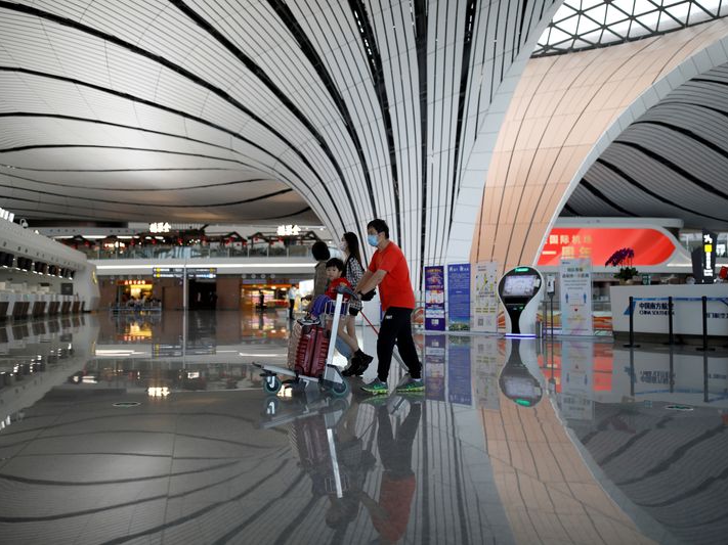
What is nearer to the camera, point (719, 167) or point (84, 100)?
point (84, 100)

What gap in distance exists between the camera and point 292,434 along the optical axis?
372 centimetres

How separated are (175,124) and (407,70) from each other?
33.8 ft

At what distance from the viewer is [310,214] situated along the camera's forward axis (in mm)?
48785

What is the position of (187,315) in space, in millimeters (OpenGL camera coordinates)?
(-9279, -2266, -34207)

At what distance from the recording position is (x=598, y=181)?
122 feet

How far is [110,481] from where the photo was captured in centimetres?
270

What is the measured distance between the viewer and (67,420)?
4075 mm

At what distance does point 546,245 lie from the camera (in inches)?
1489

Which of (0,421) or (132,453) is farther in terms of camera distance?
(0,421)

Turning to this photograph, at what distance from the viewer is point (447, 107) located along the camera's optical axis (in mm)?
18045

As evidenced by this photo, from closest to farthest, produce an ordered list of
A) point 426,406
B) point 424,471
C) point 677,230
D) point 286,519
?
point 286,519, point 424,471, point 426,406, point 677,230

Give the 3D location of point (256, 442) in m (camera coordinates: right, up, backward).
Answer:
(-0.57, -0.91, -3.46)

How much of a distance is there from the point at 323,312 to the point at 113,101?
19136 millimetres

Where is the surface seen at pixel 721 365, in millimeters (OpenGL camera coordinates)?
(4415, -1151, -7919)

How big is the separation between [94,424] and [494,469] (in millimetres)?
2469

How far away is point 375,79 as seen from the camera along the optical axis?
58.2ft

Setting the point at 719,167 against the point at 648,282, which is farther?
the point at 719,167

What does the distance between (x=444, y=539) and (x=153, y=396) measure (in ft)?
12.0

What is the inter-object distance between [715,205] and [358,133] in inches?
1151

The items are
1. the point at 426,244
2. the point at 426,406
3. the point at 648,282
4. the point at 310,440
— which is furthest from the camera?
the point at 426,244

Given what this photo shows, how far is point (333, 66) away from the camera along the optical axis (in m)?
17.3

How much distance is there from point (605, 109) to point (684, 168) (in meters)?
15.7
